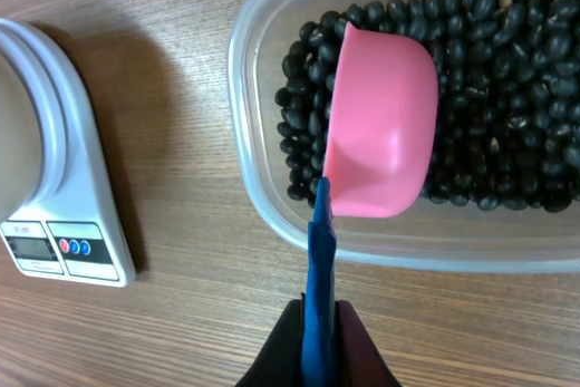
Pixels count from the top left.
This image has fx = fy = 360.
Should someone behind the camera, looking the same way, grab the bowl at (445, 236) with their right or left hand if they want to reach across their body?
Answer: left
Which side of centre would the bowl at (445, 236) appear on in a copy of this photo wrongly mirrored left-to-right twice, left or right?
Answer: right
